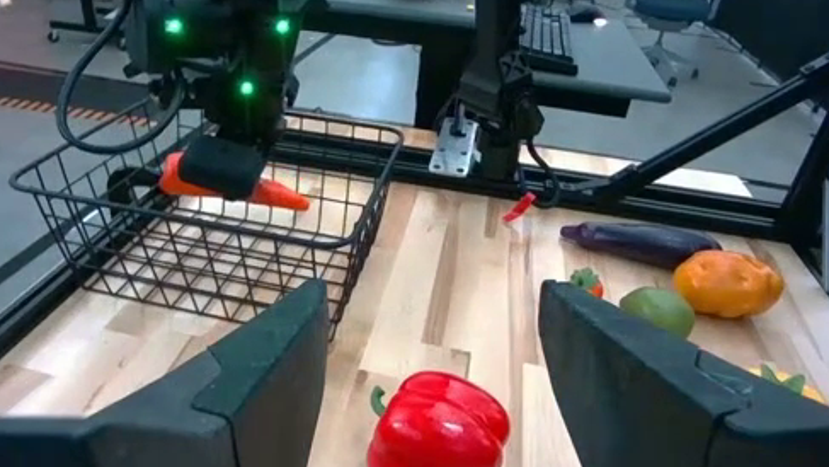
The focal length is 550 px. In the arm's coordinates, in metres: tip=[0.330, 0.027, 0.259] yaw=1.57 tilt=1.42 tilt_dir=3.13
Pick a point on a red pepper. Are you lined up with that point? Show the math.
Red pepper: at (443, 425)
Going straight down, the gripper lands: below the image
Offset right in the image ≈ 0.039 m
Offset up in the image ≈ 0.137 m
Image right, in the arm's axes = (cos(yaw), sin(yaw)) = (cos(1.57), sin(1.57)) = (0.001, 1.000)
Image up, in the arm's axes = (-sin(yaw), cos(yaw)) = (-1.000, 0.001)
Move = offset right × image right + offset up × image up = 0.039 × (0.001, 1.000) + 0.137 × (-1.000, 0.001) = (-0.137, 0.039) m
Goal = tip + move = (0.330, 0.027) + (-0.137, 0.039) = (0.193, 0.066) m
Length of the move = √((-0.137)² + 0.039²) = 0.142 m
Lined up (within 0.02 m)? 0.142 ≥ 0.02, so no
